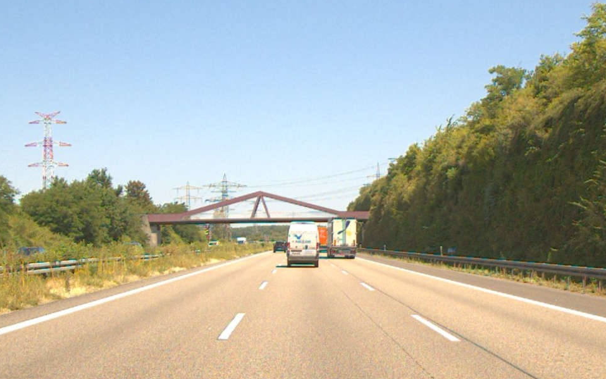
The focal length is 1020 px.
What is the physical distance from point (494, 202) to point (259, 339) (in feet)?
177

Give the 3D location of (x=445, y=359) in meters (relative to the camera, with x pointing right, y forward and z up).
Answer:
(1.90, 13.45, -2.15)

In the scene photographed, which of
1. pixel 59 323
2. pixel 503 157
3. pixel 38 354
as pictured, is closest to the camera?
pixel 38 354

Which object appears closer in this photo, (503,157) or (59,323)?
(59,323)

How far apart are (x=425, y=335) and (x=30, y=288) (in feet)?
43.8

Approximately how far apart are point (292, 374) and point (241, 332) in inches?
218

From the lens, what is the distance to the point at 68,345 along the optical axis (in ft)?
49.0

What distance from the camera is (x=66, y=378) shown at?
11305mm

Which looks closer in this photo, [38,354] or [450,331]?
[38,354]

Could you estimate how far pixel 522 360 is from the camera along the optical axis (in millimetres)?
13347

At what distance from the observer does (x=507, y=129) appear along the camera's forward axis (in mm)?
64642

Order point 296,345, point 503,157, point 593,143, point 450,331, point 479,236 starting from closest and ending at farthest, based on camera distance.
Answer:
point 296,345 < point 450,331 < point 593,143 < point 503,157 < point 479,236

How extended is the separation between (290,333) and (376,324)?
8.64ft

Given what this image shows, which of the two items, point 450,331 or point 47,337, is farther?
point 450,331

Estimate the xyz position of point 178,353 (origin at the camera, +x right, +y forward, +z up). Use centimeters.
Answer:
(-172, 1400, -215)

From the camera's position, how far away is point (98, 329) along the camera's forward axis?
17.8 m

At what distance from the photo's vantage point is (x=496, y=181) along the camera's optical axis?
68982 mm

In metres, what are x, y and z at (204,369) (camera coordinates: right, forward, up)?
(-1.19, 12.23, -2.06)

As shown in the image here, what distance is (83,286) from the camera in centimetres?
3050

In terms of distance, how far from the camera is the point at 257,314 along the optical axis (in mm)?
21751

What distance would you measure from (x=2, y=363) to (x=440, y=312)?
38.9ft

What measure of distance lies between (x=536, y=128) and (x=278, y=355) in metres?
47.6

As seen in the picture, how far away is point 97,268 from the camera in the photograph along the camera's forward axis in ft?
121
